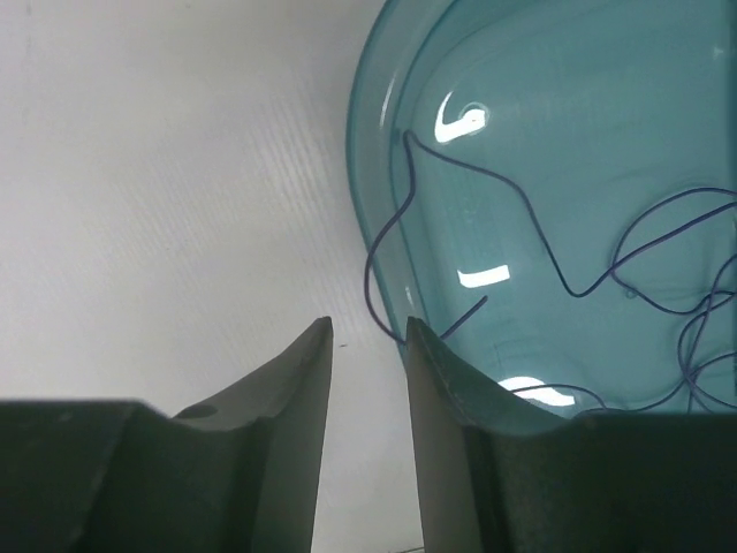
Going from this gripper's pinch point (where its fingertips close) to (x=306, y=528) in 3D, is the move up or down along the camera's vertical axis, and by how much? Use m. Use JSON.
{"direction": "down", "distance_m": 0.033}

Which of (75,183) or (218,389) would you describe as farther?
(218,389)

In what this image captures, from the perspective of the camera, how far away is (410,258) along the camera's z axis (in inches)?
9.63

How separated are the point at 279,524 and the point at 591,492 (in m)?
0.056

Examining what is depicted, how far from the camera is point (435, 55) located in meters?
0.206

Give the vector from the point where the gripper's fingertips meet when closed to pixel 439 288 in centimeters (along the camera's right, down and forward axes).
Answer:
(4.0, -1.4, 10.2)

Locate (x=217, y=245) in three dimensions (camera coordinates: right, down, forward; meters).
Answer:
(-0.083, -0.020, 0.242)

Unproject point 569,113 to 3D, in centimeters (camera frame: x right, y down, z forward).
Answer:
(9.7, -8.2, 21.7)

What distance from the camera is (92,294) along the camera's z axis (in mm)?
253

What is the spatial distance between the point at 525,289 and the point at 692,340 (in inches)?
4.26

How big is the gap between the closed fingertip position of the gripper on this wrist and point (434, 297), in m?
0.111

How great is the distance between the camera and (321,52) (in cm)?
20.6

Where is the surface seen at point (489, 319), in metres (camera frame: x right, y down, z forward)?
(0.069, 0.021, 0.258)

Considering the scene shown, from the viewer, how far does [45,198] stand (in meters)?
0.233

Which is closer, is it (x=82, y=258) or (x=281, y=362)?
(x=281, y=362)

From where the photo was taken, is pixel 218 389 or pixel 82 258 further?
pixel 218 389

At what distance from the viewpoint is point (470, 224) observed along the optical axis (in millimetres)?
238

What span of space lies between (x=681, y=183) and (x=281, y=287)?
0.217 meters

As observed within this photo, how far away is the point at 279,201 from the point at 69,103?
0.110 metres

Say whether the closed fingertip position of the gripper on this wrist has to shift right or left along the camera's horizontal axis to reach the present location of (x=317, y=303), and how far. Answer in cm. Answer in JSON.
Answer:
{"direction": "left", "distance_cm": 2.8}

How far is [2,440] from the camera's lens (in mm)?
32

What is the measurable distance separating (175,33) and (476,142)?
0.492 feet

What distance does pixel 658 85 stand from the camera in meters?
0.212

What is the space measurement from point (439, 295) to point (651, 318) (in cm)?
12.4

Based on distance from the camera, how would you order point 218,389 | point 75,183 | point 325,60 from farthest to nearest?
point 218,389, point 75,183, point 325,60

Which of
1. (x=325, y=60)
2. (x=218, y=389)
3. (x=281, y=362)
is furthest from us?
(x=218, y=389)

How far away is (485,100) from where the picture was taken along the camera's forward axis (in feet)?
0.706
